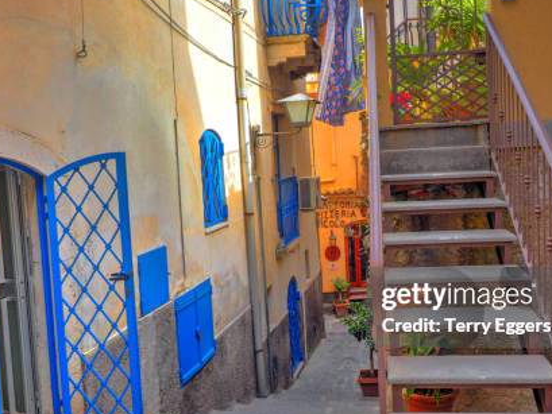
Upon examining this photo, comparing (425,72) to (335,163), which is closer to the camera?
(425,72)

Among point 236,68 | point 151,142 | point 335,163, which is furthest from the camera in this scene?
point 335,163

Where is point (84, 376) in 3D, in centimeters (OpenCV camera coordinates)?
(-139, 123, 542)

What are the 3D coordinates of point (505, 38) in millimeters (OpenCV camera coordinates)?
(2096, -1541, 6732)

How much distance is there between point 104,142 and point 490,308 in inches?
126

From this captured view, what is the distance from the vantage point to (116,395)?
5768 millimetres

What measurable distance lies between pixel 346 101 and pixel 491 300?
17.0 ft

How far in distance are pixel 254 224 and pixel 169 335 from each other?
12.4 ft

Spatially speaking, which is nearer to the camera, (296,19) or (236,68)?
(236,68)

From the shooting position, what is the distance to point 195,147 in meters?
8.08

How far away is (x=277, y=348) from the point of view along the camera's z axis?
1136cm

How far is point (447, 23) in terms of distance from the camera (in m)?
7.92

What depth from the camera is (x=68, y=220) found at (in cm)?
527

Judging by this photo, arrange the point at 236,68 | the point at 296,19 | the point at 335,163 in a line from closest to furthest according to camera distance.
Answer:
the point at 236,68, the point at 296,19, the point at 335,163

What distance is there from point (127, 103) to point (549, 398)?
4.07 metres

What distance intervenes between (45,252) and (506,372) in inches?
122

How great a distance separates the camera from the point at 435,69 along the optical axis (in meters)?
7.13

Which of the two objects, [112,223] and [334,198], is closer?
[112,223]

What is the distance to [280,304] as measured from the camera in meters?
11.8

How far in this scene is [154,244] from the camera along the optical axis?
6717 millimetres

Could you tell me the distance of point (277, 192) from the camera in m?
12.1

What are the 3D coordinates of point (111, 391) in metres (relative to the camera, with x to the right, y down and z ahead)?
(-1.24, 1.39, 5.61)

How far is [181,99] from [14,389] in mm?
3407
